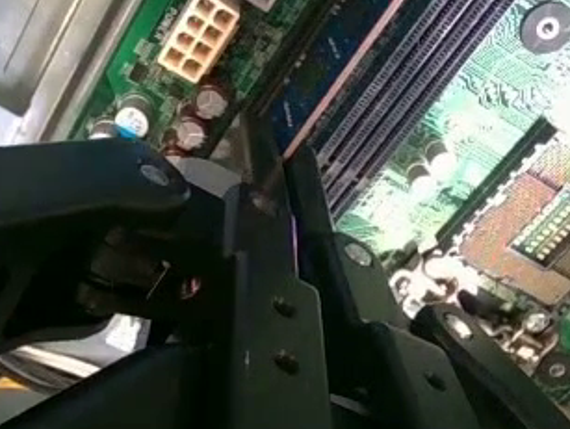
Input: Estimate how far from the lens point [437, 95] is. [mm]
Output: 168 mm
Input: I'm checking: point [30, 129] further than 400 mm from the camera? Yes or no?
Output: No
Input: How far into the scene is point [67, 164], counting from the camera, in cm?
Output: 10.0 cm
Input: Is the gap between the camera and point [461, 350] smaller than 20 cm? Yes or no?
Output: Yes
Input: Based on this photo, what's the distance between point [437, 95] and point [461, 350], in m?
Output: 0.073 m
